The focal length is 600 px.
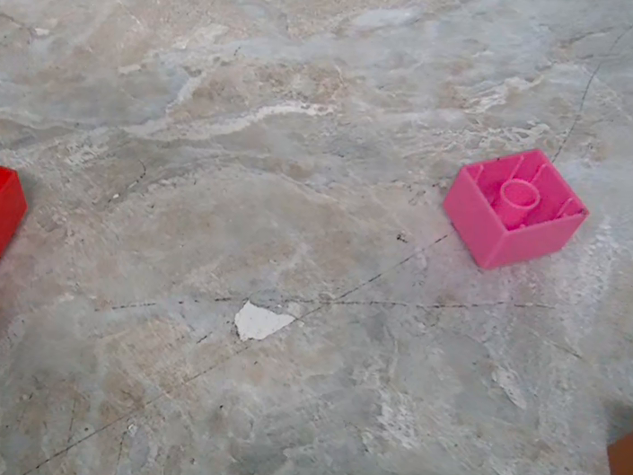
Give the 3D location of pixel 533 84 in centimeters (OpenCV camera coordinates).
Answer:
(9.3, -6.2, 33.4)

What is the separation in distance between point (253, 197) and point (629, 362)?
144mm

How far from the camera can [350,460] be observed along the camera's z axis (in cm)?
19.7

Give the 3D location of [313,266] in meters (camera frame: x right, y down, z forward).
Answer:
(-0.003, 0.011, 0.242)

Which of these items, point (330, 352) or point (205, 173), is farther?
point (205, 173)

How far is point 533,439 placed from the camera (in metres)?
0.218

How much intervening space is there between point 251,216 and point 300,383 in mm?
71

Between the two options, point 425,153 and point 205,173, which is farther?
point 425,153

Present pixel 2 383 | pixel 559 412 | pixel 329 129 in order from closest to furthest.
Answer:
pixel 2 383 → pixel 559 412 → pixel 329 129

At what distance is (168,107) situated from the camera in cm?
28.0

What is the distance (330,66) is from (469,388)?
0.530 feet

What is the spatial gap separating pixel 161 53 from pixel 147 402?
6.90 inches

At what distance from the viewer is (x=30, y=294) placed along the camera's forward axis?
0.205 meters

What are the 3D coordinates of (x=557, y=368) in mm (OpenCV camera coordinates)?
(79, 44, 237)

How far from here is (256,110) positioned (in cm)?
29.1

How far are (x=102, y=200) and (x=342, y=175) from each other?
10.1 centimetres

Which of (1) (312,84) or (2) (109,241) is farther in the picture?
(1) (312,84)

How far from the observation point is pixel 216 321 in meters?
0.218

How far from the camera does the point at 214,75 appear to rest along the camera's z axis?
11.78 inches

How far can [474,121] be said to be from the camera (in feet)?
1.022

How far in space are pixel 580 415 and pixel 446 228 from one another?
0.080 meters

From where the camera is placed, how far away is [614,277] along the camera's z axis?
0.882 feet

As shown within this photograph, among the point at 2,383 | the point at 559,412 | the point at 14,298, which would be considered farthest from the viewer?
the point at 559,412
